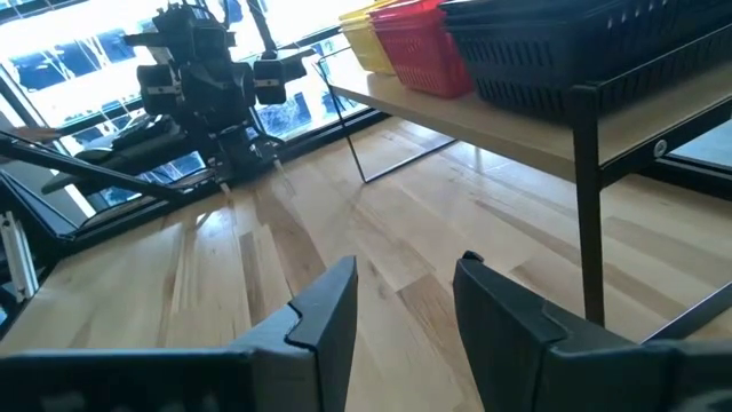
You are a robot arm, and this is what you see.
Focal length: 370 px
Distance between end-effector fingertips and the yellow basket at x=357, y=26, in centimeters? About 39.4 centimeters.
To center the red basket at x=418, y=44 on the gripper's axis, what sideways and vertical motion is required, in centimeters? The sideways and vertical offset from the gripper's axis to the red basket at x=418, y=44 is 2.3 centimeters to the right and 7.3 centimeters up.
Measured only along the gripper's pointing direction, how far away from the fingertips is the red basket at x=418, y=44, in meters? 0.198 meters or so.
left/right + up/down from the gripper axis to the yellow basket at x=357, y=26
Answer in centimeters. Go 2.8 centimeters to the left and 10.1 centimeters up.
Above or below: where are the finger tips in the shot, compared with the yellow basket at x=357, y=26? In the shot, the finger tips are below the yellow basket at x=357, y=26.
